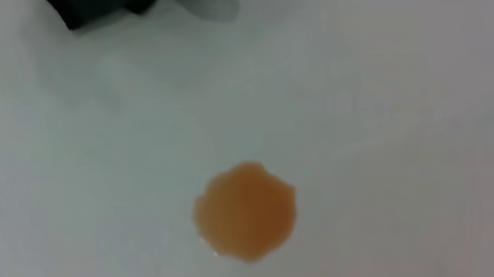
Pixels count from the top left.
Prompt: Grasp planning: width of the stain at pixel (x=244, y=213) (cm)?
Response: 3.7 centimetres

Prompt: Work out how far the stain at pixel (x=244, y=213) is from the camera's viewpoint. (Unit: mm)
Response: 249 millimetres

